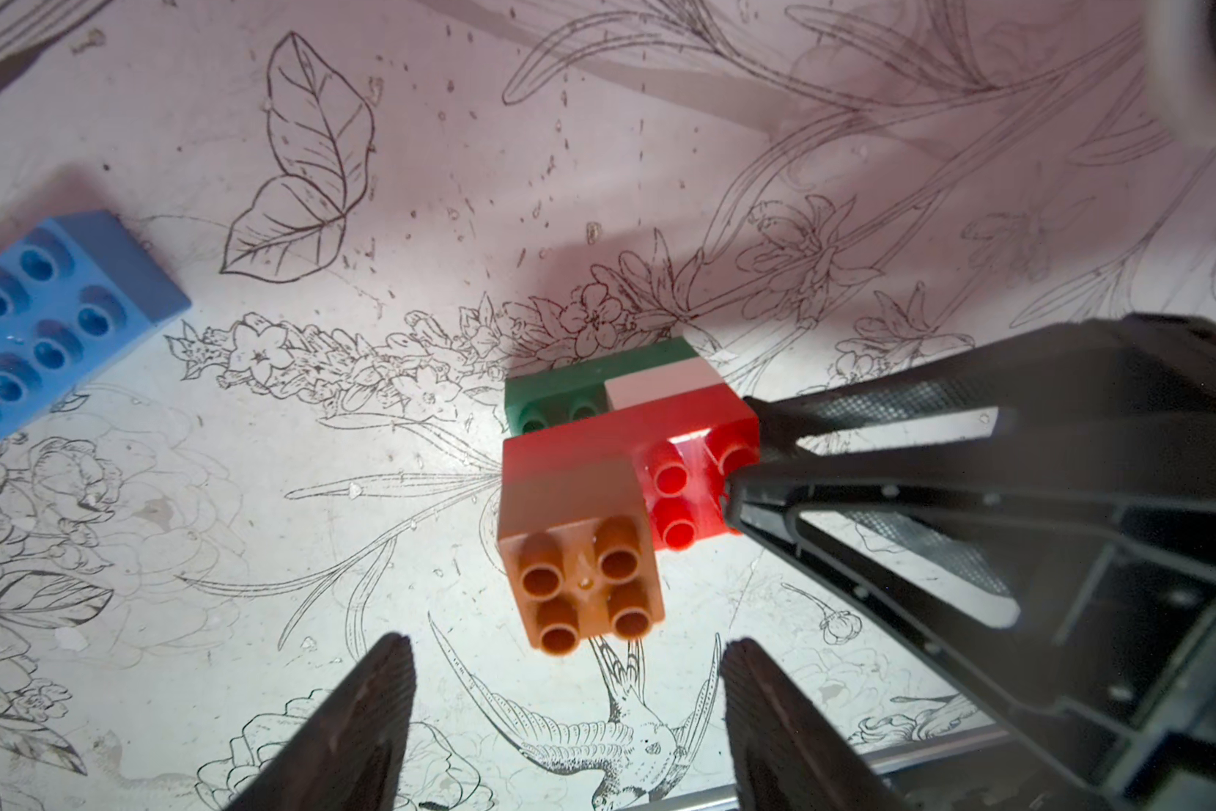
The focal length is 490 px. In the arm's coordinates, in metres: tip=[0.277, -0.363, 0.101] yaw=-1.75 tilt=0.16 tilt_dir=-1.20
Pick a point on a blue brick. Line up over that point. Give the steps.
Blue brick: at (36, 319)
Where the gripper would land: (569, 630)
Gap right in the picture ≈ -0.133 m
Gap up in the picture ≈ 0.049 m
Picture right, in the arm's axes = (cos(yaw), sin(yaw)) = (cos(-1.75), sin(-1.75)) = (-0.178, -0.984)
Picture up, in the arm's axes = (-sin(yaw), cos(yaw)) = (0.984, -0.178)
Move = gap right × picture right + gap up × picture up = -0.133 × (-0.178, -0.984) + 0.049 × (0.984, -0.178) = (0.072, 0.122) m
New position = tip + move = (0.277, -0.363) + (0.072, 0.122) = (0.349, -0.241) m
Distance to move = √(0.072² + 0.122²) = 0.142 m
Lined up to begin with (within 0.02 m)? 0.142 ≥ 0.02, so no
